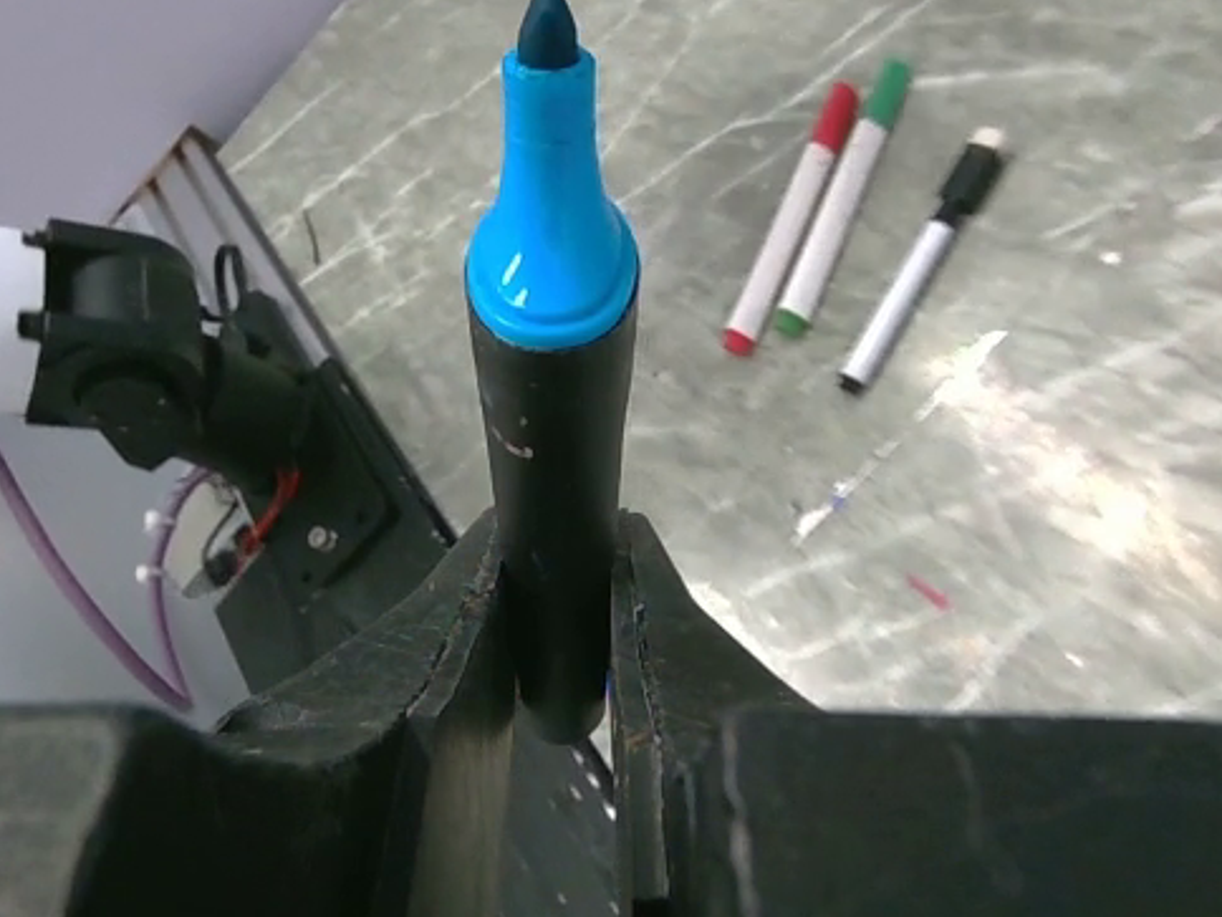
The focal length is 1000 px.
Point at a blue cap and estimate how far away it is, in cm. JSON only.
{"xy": [549, 271], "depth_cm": 8.7}
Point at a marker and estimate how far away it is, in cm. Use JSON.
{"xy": [819, 258], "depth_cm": 39.1}
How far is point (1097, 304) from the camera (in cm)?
33.5
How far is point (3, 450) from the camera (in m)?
0.685
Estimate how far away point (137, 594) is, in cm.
54.9
